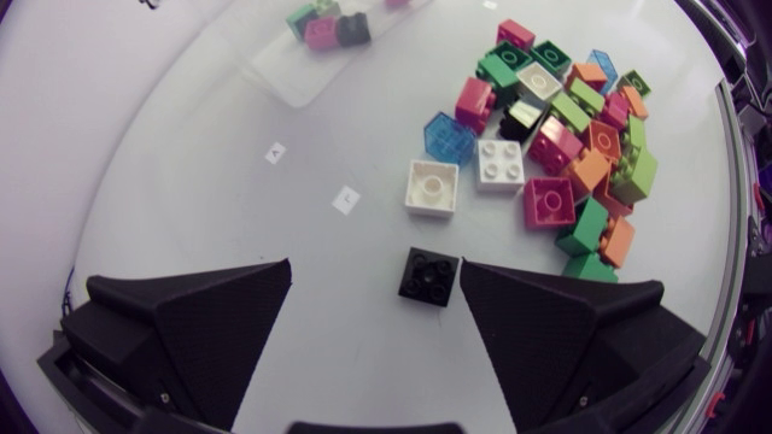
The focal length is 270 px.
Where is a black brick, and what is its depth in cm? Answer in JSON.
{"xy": [428, 276], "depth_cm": 16.1}
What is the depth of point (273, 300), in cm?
8.8
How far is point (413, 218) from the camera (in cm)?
19.1
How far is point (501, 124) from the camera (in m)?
0.190
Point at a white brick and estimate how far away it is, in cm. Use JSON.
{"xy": [431, 189], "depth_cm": 18.1}
